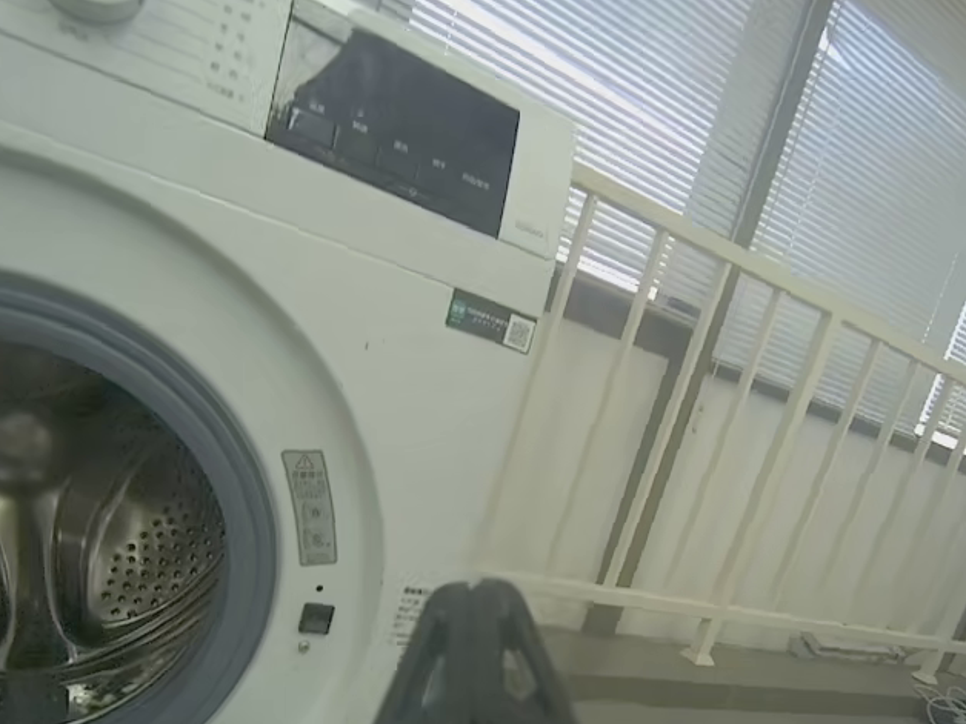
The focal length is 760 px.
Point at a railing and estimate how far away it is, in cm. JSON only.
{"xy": [806, 557], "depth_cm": 201.9}
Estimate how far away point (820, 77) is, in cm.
162.6
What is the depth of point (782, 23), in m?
1.55
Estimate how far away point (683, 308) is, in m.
1.64
